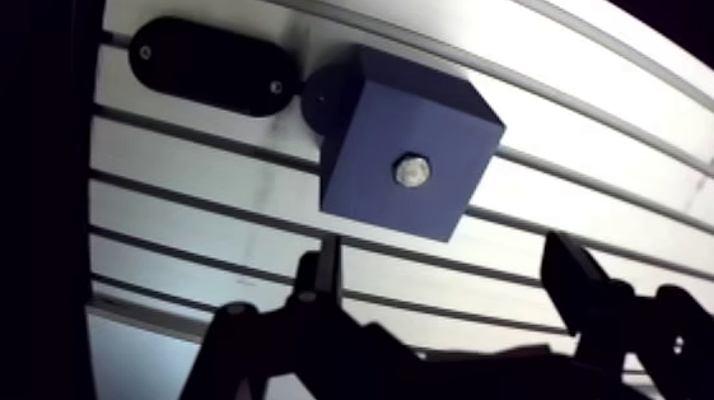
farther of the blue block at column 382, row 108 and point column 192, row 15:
point column 192, row 15
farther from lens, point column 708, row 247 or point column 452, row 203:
point column 708, row 247
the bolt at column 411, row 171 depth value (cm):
24.1
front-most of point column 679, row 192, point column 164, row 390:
point column 679, row 192
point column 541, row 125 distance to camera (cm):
30.9
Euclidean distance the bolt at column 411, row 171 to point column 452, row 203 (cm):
3.1
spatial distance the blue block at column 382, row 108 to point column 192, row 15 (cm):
13.1
